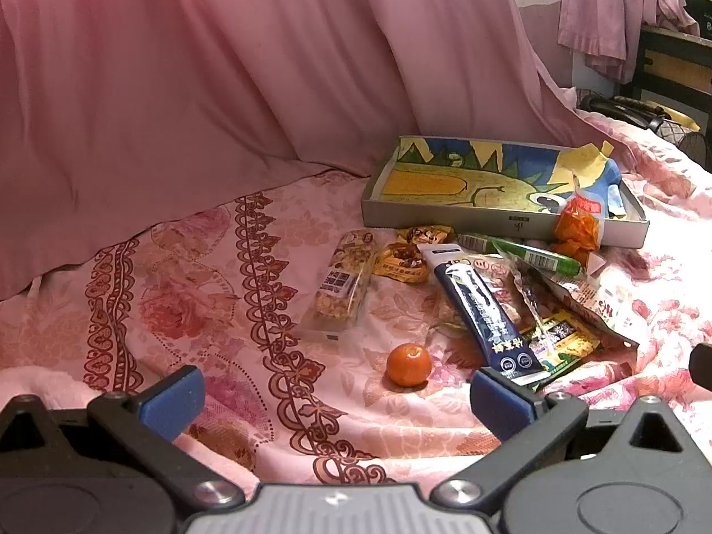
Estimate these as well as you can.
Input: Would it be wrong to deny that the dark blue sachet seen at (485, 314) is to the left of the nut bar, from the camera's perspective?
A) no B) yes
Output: A)
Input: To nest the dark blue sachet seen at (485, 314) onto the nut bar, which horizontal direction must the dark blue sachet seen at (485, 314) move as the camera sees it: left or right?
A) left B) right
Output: A)
